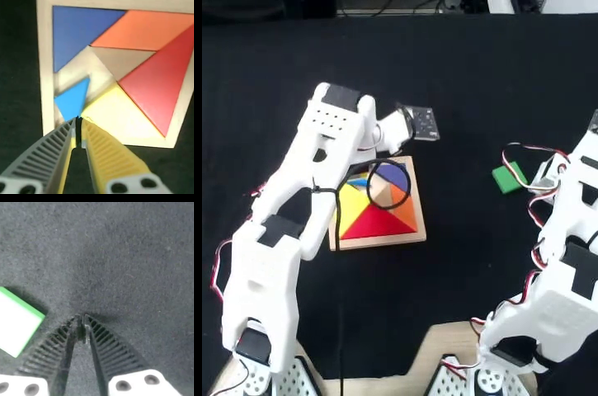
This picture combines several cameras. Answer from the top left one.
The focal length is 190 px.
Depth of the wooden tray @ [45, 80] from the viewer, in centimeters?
14.8 cm
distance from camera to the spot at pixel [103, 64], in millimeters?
147 mm
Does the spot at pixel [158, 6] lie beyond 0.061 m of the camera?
yes
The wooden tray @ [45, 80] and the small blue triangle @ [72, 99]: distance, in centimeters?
2.6 cm
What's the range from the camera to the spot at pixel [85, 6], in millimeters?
126 mm
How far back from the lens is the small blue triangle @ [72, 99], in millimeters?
154 mm
